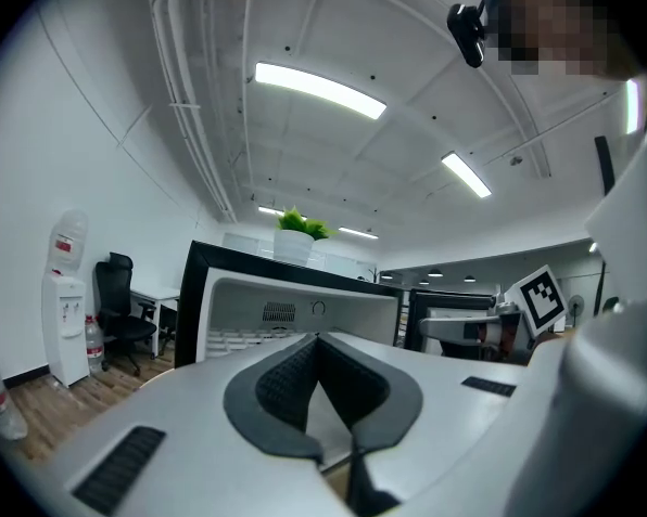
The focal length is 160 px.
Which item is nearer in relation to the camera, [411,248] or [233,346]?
[233,346]

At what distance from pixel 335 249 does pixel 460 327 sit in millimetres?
5612

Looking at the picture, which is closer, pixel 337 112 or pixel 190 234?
pixel 337 112

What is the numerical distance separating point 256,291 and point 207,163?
2.83 meters

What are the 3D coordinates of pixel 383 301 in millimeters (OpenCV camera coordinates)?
(147, 106, 383)

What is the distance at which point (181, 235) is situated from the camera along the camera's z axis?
2.50m

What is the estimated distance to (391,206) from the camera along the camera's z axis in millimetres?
4540

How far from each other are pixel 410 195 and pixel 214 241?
5.66 metres

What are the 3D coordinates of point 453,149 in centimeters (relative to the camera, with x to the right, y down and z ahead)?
(233.1, -193.1, 216.8)

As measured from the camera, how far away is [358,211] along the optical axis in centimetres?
510.1

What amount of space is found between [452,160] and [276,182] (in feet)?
12.81

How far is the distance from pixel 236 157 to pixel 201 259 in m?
3.99

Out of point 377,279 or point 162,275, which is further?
point 377,279

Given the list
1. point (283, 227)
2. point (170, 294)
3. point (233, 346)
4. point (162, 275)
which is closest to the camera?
point (233, 346)

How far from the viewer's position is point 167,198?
5.981 ft

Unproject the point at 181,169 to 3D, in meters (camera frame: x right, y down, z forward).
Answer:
(-2.288, -1.455, 1.934)

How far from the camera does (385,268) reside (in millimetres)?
5649

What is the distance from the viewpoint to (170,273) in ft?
7.54

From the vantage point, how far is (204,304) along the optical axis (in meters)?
0.14

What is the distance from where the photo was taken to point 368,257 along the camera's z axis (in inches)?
242.84

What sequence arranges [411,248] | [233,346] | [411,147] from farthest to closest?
1. [411,248]
2. [411,147]
3. [233,346]

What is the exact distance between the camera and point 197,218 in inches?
116.57

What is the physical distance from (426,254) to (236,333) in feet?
17.89
